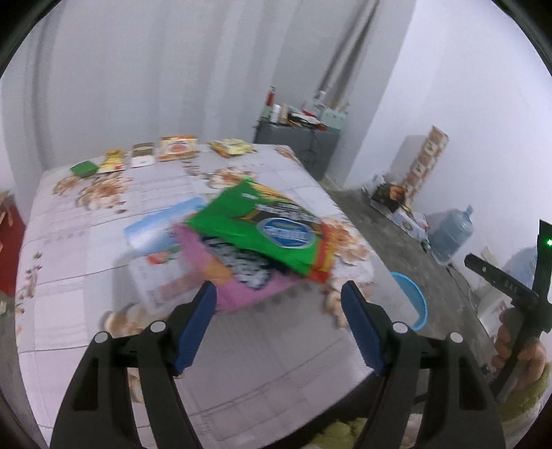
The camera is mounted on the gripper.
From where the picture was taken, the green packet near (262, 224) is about 8.6 inches away.
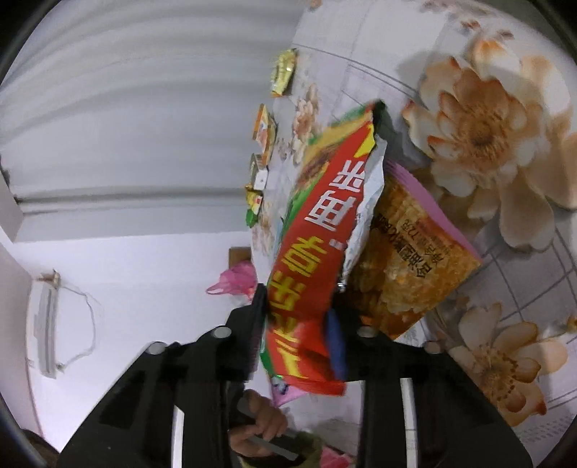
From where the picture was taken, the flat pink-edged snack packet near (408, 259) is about 3.7 inches away.
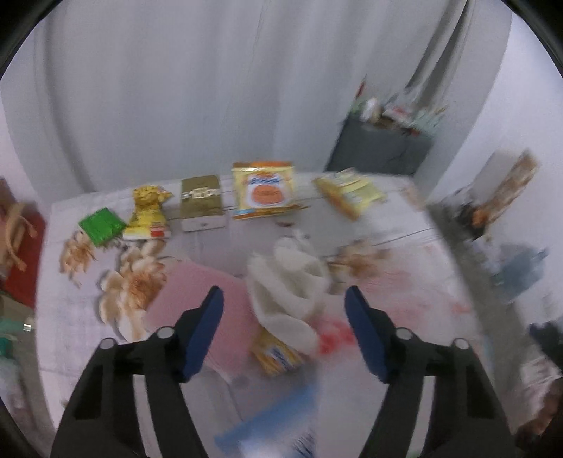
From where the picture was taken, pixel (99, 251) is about 8.1 inches away.
